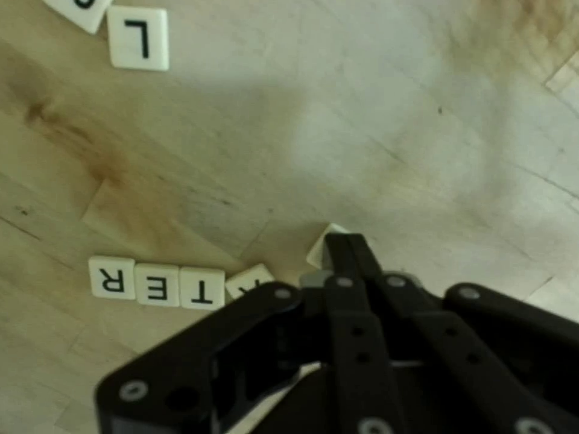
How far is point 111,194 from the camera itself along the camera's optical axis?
0.553 feet

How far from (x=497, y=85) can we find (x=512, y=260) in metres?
0.069

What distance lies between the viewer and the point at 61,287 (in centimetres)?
18.7

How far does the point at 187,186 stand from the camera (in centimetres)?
16.7

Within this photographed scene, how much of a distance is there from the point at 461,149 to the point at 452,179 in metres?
0.012

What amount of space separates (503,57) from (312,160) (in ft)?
0.228

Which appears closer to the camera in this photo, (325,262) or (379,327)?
(379,327)

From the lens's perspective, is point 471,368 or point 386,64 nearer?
point 471,368

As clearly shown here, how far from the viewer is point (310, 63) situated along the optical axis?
5.84 inches

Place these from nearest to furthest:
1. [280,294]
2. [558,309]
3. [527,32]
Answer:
[280,294], [527,32], [558,309]

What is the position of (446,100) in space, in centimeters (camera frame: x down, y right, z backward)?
(-3.9, 5.3, -15.3)

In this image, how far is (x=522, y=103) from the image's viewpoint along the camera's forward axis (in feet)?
0.504

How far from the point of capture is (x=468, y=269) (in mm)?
181

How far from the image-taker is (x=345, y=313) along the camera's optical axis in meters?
0.106

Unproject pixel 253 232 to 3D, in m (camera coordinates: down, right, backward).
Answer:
(0.006, -0.014, -0.175)

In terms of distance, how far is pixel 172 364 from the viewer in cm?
9.1

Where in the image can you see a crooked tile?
(248, 283)

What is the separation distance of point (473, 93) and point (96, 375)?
7.95 inches
